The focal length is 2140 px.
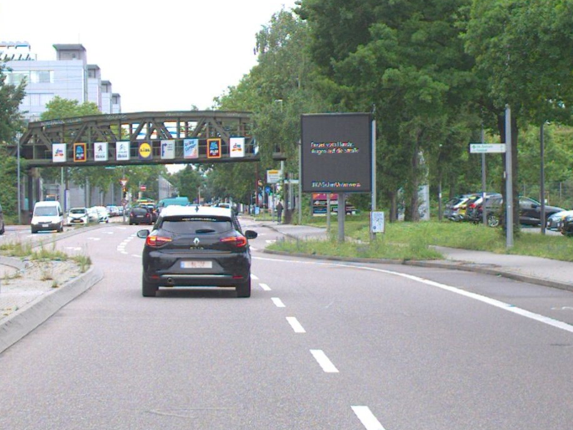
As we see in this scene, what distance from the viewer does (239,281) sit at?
32479 mm

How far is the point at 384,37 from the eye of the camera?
68034mm

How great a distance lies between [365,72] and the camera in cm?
6686

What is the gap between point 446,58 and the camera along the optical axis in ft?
217

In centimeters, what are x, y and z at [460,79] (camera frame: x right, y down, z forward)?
(533, -412, 6540)

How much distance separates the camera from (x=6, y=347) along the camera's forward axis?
2034 cm

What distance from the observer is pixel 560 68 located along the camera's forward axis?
159 ft

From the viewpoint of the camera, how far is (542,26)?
4806 cm

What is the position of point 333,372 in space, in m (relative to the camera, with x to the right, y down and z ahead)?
(0.42, 1.37, 18.77)

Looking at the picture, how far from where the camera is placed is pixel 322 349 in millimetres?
21895

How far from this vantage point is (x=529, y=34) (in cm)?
4912
